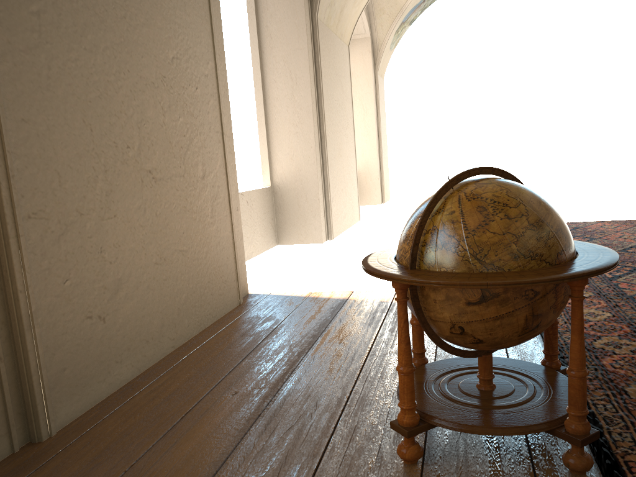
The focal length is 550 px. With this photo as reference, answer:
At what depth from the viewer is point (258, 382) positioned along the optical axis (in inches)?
156

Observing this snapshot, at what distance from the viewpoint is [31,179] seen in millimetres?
3295

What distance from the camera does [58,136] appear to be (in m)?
3.53

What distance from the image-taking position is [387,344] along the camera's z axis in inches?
180

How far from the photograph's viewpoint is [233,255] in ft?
20.1

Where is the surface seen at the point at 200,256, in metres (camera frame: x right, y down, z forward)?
(-1.14, 0.07, 5.38)

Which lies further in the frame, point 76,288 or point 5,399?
point 76,288

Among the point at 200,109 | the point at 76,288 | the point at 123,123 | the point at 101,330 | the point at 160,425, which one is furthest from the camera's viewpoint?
the point at 200,109

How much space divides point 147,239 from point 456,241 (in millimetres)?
2803

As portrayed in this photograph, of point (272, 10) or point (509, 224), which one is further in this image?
point (272, 10)

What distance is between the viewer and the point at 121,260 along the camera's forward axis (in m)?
4.13

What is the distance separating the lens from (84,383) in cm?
368

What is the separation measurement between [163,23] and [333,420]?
3.68m

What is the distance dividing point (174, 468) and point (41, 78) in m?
2.46

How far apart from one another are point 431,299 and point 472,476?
2.83 ft

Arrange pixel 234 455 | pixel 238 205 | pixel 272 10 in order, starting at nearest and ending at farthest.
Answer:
pixel 234 455, pixel 238 205, pixel 272 10

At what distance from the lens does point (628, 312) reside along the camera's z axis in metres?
4.83

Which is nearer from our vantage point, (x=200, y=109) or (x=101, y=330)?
(x=101, y=330)

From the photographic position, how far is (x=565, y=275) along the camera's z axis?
232cm

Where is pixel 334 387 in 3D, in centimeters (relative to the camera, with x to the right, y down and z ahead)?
(11, 94, 378)

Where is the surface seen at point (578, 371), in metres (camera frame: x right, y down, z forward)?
(1.18, 0.55, 2.49)

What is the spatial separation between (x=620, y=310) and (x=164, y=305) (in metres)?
4.01

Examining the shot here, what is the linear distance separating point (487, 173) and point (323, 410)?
1732 mm
